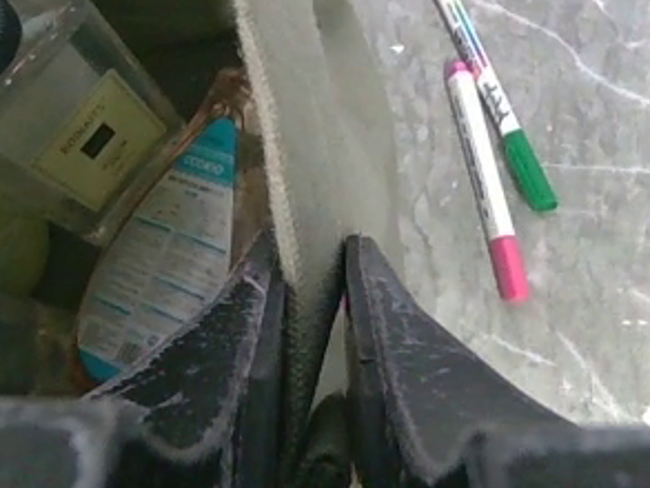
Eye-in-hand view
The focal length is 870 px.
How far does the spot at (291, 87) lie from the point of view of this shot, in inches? 5.5
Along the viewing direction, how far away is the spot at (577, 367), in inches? 16.1
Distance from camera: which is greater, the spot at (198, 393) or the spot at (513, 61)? spot at (513, 61)
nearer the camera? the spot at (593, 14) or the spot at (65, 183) spot at (65, 183)
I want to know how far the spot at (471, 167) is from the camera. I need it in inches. 17.0
